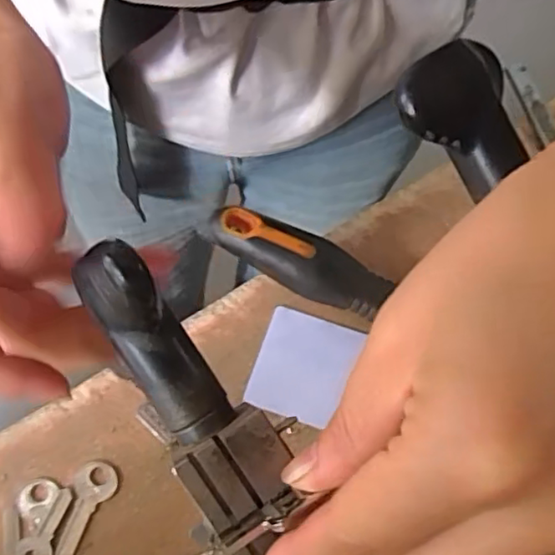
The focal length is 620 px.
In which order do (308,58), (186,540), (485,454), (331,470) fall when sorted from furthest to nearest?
(308,58)
(186,540)
(331,470)
(485,454)

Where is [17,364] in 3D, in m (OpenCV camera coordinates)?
(-0.074, 0.026, 0.173)

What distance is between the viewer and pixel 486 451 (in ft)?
0.33

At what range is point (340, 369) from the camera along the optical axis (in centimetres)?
32.3

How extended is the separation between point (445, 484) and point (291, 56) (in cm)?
31.0

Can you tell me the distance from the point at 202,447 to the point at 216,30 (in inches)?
10.26

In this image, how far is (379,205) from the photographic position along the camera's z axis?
1.156 feet

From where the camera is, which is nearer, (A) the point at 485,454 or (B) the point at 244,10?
(A) the point at 485,454

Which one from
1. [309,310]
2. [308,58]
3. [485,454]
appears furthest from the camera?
[308,58]

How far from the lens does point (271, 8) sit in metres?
0.35

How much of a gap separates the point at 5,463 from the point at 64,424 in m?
0.03

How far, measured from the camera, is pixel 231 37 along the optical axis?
1.154ft

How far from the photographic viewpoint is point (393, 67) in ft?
1.29

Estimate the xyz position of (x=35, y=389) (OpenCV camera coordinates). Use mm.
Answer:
(-69, 33, 173)

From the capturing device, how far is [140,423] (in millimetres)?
297

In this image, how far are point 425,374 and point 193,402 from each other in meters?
0.07

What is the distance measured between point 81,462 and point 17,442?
3.4 cm

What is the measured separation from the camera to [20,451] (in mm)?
292

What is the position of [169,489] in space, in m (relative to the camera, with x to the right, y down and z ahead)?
(-0.052, 0.103, 0.287)

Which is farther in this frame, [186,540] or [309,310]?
[309,310]

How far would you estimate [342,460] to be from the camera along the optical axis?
0.492ft

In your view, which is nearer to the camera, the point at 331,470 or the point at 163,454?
the point at 331,470
